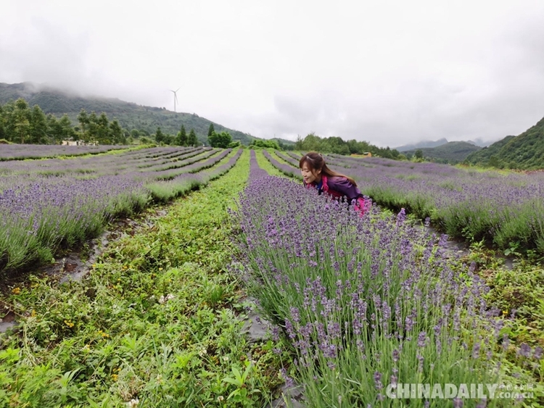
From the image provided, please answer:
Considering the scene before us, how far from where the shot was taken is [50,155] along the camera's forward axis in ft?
56.6

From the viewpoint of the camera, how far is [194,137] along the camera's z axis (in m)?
64.2

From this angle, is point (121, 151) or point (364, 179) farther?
point (121, 151)

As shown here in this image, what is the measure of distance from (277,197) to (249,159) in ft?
80.6

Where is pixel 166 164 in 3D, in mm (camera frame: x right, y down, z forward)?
(-6501, -2457, 16250)

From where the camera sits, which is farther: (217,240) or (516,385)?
(217,240)

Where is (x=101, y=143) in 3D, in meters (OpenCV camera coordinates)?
(-30.99, -10.97, 48.06)

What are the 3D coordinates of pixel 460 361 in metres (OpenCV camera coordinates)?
(0.71, 0.59, 0.99)

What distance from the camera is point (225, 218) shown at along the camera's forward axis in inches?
193

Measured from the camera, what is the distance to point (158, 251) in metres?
3.42

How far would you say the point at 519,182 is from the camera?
20.1ft

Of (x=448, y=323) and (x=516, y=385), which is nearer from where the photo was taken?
(x=516, y=385)

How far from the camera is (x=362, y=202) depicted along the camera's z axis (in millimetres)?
3559

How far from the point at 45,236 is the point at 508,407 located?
3.78 metres

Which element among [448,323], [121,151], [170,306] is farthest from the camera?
[121,151]

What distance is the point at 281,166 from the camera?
1845cm

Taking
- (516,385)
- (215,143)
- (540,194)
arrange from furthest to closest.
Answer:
(215,143) → (540,194) → (516,385)

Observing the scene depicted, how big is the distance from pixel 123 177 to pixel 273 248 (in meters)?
7.18

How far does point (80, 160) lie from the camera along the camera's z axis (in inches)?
605

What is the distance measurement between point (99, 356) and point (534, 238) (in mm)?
4089

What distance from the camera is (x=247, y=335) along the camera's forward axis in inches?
75.9

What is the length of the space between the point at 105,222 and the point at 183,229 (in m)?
1.16

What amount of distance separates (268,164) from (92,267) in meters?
19.4
